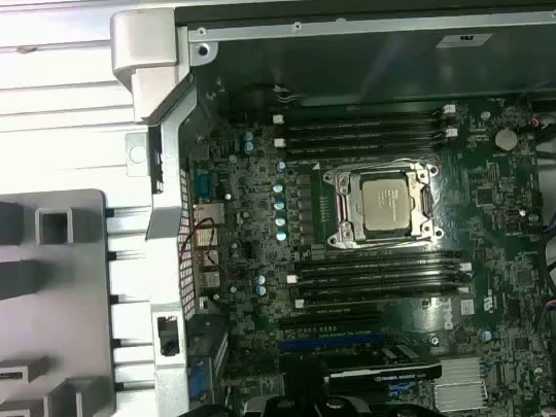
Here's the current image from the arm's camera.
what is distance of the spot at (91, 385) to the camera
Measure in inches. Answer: 13
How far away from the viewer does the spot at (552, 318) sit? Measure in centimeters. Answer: 36
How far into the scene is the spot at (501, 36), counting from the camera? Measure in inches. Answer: 9
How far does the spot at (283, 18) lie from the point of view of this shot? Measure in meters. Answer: 0.21
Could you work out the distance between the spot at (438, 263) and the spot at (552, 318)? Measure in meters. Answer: 0.12
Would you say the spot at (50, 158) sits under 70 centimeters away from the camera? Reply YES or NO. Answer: YES
